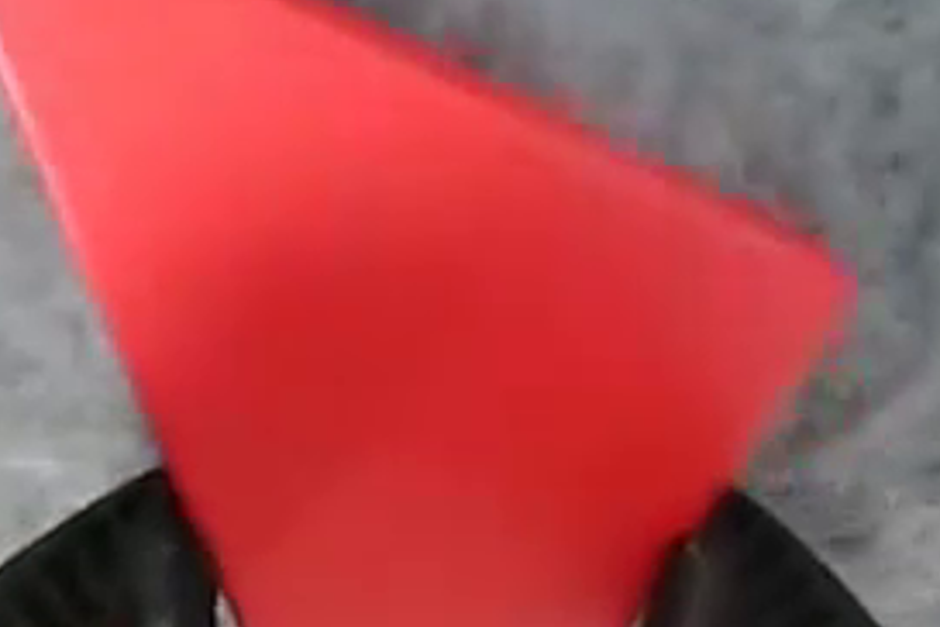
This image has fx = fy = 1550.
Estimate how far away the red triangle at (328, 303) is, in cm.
10.6
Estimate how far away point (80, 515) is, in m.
0.113
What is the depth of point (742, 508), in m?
0.114
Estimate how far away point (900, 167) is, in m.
0.111
